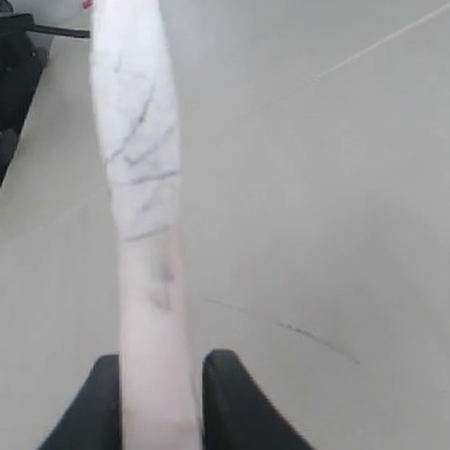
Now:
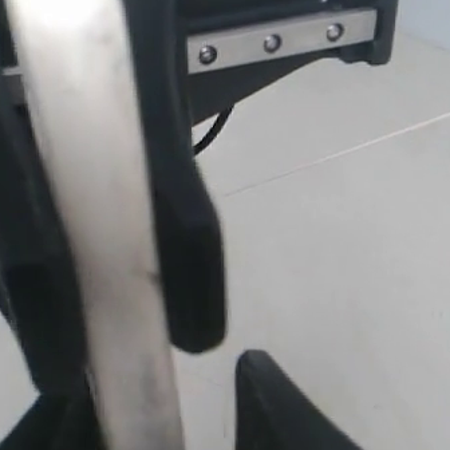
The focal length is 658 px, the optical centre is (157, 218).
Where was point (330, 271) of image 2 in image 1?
[342, 180]
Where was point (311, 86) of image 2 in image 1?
[310, 0]
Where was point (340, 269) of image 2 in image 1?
[353, 177]
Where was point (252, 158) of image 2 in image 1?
[255, 83]
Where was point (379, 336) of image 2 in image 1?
[398, 237]
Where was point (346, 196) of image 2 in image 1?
[354, 103]
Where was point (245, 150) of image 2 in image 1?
[248, 76]
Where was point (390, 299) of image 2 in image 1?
[406, 198]
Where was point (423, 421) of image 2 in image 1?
[449, 313]
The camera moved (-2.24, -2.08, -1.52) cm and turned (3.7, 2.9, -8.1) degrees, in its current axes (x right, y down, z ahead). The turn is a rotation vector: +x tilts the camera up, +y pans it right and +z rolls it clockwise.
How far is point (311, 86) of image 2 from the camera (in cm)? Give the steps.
In image 1: (310, 0)
Lens distortion: small
Corrected for the turn = (310, 0) rotated by (-3.7, -2.9, 8.1) degrees = (298, 69)
Shift in y = 69 - 86 = -17 px
Pixels from centre = 69 - 218 = -149 px
Depth = (focal length · move down - pixels from centre · move ahead) / shift = (658 · (-2.08) - (-149) · (-1.52)) / (-17) = (-1368.64 - 226.48) / (-17) = -1595.12 / (-17) = 93.8 cm
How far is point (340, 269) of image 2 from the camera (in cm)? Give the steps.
In image 1: (353, 177)
Lens distortion: small
Corrected for the turn = (353, 177) rotated by (-3.7, -2.9, 8.1) degrees = (318, 245)
Shift in y = 245 - 269 = -24 px
Pixels from centre = 245 - 218 = 27 px
Depth = (focal length · move down - pixels from centre · move ahead) / shift = (658 · (-2.08) - 27 · (-1.52)) / (-24) = (-1368.64 - (-41.04)) / (-24) = -1327.6 / (-24) = 55.3 cm
